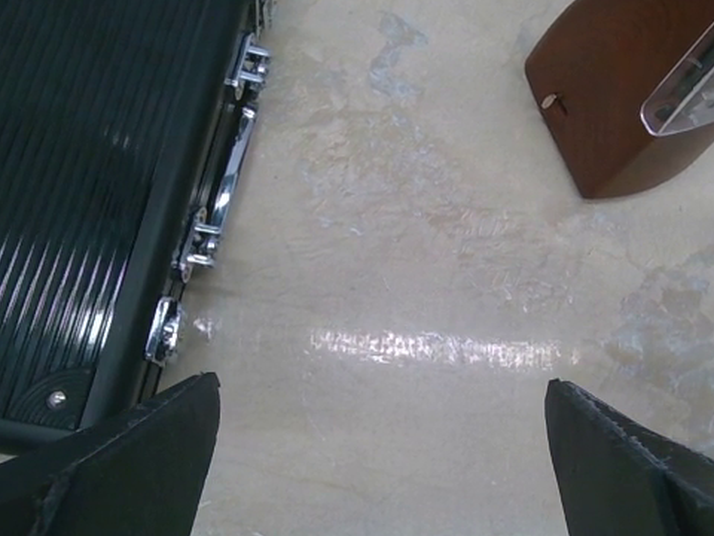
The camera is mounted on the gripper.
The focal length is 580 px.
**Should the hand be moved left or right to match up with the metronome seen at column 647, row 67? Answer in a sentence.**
To center on the metronome seen at column 647, row 67, the arm must translate right.

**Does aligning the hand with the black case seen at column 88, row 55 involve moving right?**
No.

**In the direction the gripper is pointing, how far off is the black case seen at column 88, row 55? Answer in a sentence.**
The approach-axis offset between the TCP and the black case seen at column 88, row 55 is 0.163 meters.

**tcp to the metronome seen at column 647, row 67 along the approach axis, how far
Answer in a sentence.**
Looking down the gripper's axis, the fingertips are behind the metronome seen at column 647, row 67 by 0.194 meters.

